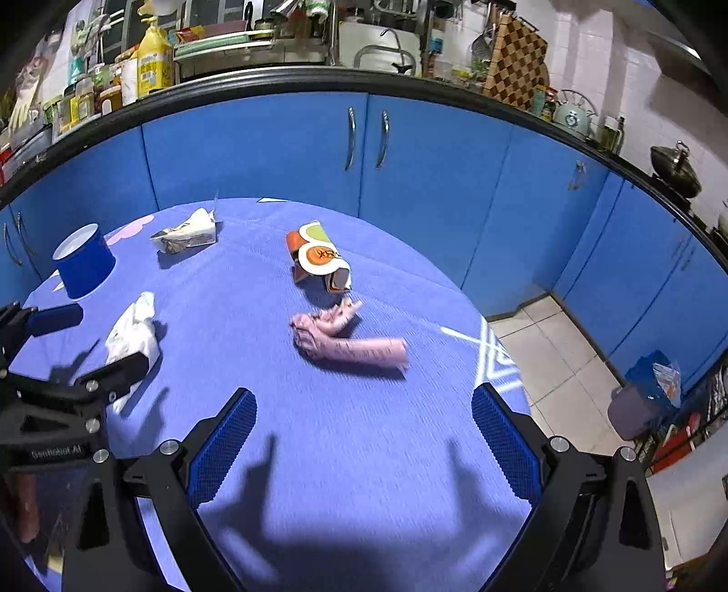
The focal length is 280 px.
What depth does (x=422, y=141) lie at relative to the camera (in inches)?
17.86

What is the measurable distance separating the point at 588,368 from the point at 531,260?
571 millimetres

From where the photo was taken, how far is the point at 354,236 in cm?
28.7

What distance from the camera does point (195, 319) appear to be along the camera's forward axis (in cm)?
18.8

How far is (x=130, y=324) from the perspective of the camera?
0.143m

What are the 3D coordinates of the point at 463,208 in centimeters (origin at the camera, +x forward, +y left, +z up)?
(61.2, -24.0, 24.2)

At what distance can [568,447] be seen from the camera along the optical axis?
6.0 cm

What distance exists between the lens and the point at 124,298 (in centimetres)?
19.2

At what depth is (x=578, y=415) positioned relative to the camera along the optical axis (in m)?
0.754

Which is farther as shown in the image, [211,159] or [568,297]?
[568,297]

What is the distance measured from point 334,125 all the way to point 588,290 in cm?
124.5

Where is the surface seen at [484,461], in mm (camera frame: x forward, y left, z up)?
(135, -70, -88)

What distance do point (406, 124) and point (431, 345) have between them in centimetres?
42.4

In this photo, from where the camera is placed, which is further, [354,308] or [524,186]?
[524,186]

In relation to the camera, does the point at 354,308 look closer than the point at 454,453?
No

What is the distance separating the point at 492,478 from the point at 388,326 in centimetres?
12.7

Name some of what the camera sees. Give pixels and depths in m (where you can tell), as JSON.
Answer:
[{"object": "pink crumpled wrapper", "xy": [346, 344], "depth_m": 0.156}, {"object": "grey bag", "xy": [637, 410]}, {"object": "tiled floor", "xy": [560, 360], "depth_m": 0.935}]

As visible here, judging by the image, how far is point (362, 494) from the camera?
0.394 feet
